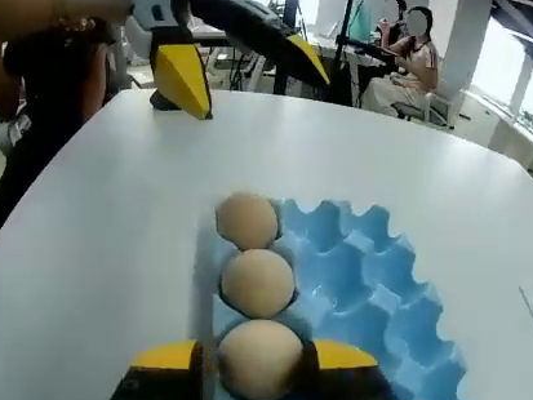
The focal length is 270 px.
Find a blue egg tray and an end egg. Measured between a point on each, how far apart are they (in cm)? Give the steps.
Blue egg tray: pixel (368, 284), depth ≈ 15.3 cm
End egg: pixel (245, 218), depth ≈ 17.1 cm
Offset in the image plane ≈ 8.5 cm
Depth offset = 17.1 − 15.3 = 1.8 cm
Distance = √(offset in the image plane² + depth offset²) = √(8.5² + 1.8²) = 8.7 cm
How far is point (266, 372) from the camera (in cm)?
9.5
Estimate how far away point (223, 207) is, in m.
0.177
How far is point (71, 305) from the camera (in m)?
0.150
